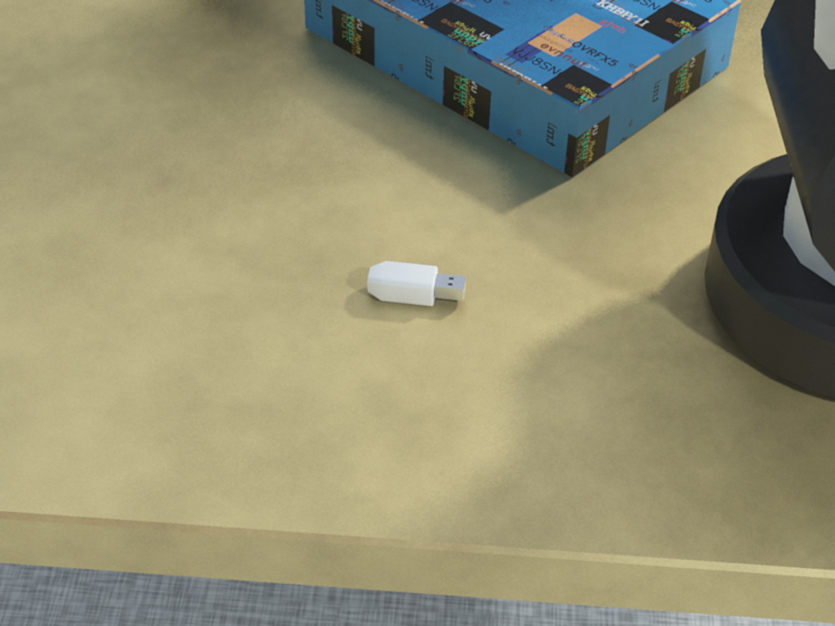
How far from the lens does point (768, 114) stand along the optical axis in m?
0.708

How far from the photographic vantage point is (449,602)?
1.539 m

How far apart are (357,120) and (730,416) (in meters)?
0.236

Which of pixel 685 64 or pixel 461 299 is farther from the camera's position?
pixel 685 64

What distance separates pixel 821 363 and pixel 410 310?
6.39 inches

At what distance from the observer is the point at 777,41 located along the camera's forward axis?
1.857ft

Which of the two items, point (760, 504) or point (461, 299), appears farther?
point (461, 299)

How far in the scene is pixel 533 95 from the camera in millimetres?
660

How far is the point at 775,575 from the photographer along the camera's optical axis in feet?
1.696

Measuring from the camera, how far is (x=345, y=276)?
620mm

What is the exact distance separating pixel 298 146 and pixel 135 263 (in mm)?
103

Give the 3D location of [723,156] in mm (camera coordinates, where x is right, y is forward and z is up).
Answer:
(140, 684, 72)

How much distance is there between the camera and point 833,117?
0.506 metres

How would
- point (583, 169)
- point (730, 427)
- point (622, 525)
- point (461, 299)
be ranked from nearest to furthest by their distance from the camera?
point (622, 525) → point (730, 427) → point (461, 299) → point (583, 169)

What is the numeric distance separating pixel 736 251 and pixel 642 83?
0.407 feet

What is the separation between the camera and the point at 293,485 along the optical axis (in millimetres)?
539

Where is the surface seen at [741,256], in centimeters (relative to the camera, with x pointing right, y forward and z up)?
(12.6, 58.1, 2.2)
